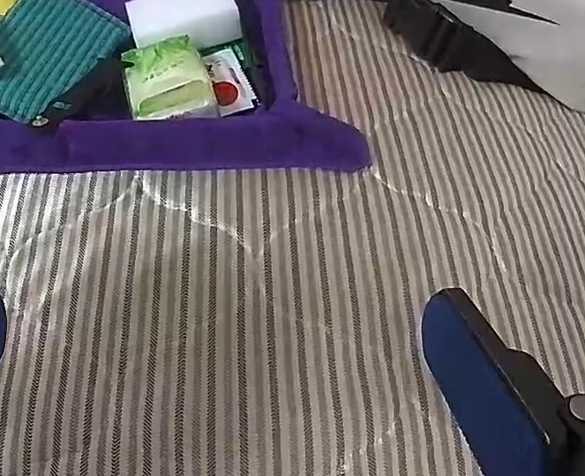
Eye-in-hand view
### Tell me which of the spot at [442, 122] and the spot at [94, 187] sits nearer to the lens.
The spot at [94, 187], it seems.

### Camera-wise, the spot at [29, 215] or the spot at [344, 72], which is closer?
It's the spot at [29, 215].

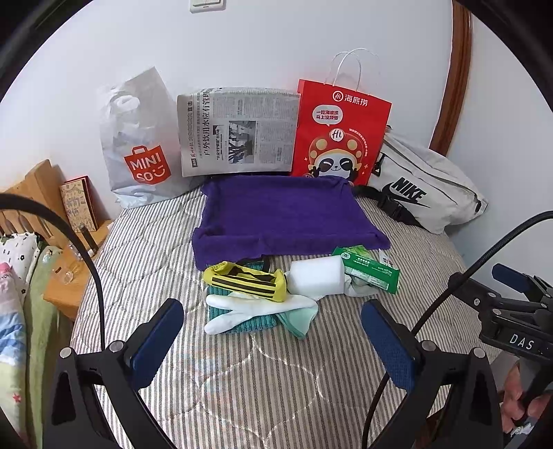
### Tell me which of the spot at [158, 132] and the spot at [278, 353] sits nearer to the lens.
The spot at [278, 353], it seems.

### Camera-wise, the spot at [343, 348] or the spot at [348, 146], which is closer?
It's the spot at [343, 348].

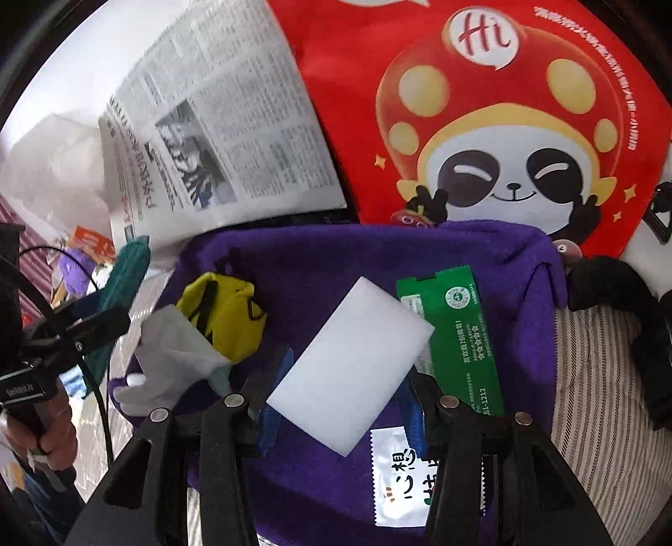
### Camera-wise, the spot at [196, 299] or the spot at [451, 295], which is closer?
It's the spot at [451, 295].

